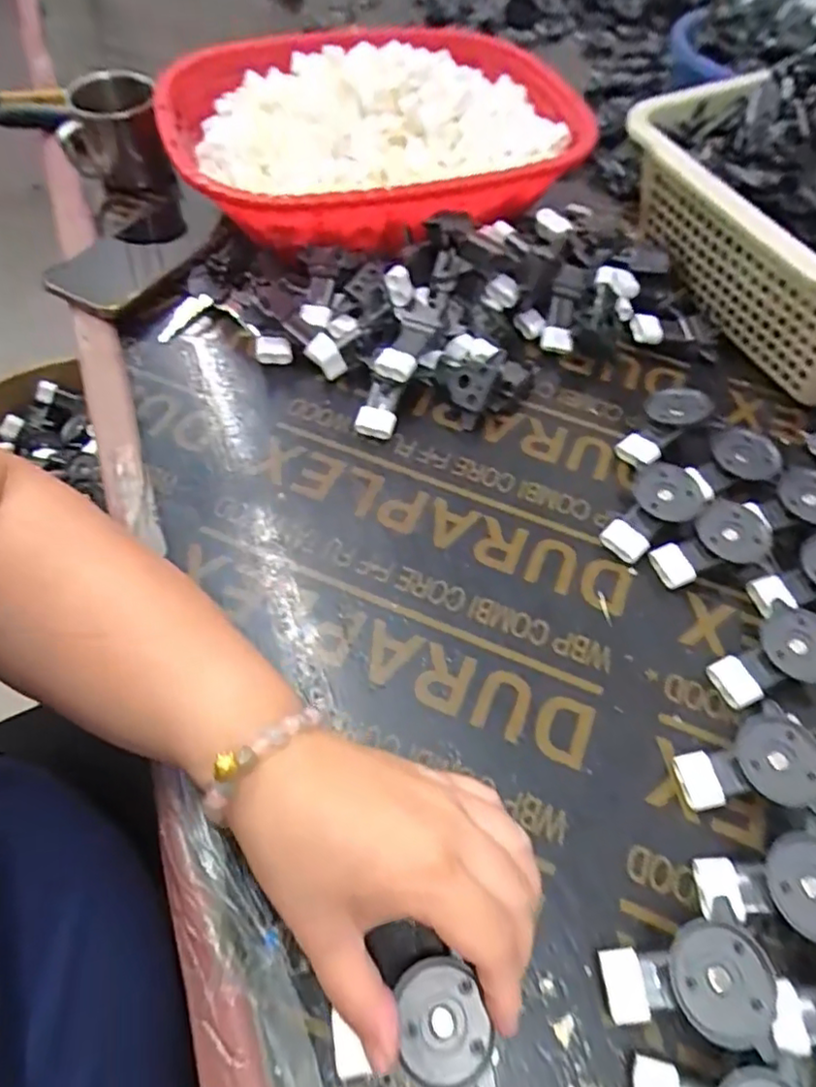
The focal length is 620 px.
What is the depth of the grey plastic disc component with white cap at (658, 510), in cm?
39.8
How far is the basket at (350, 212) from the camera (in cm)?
56.5
